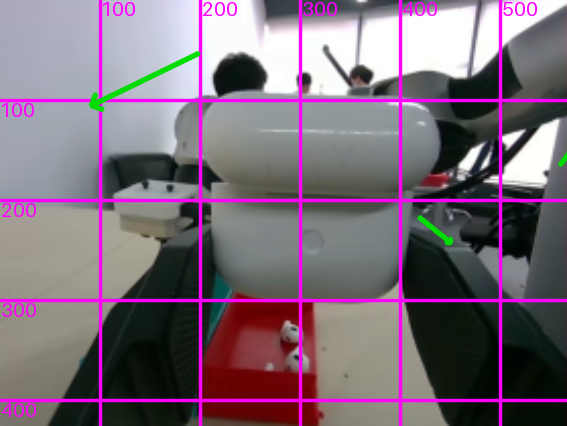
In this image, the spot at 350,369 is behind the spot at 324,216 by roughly 7.0 in.
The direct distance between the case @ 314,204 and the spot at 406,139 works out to 1.0 in.
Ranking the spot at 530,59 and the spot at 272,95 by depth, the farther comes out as the spot at 530,59.
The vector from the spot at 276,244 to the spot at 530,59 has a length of 10.1 in.
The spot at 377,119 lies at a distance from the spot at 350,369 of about 9.3 in.
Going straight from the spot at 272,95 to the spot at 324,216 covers 1.2 in.
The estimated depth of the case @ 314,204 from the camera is 3.3 in.
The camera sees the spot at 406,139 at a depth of 2.8 in.
